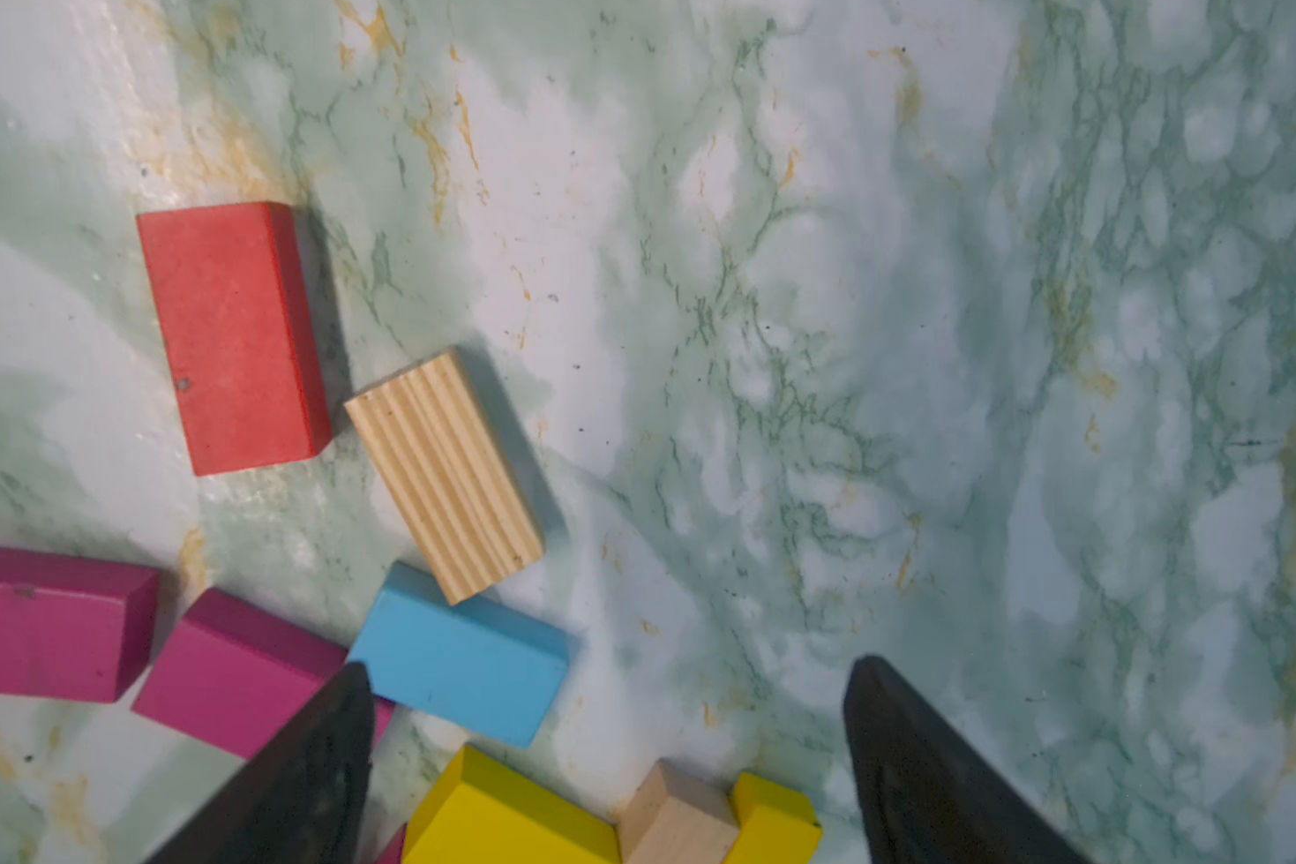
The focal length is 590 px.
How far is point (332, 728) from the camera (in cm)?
8.0
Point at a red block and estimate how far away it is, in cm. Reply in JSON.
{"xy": [225, 270], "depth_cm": 14.0}
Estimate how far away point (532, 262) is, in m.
0.166
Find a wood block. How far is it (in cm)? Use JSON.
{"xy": [678, 829], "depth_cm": 18.7}
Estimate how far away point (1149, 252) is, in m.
0.200
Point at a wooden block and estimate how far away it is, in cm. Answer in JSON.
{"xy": [419, 421], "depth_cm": 15.3}
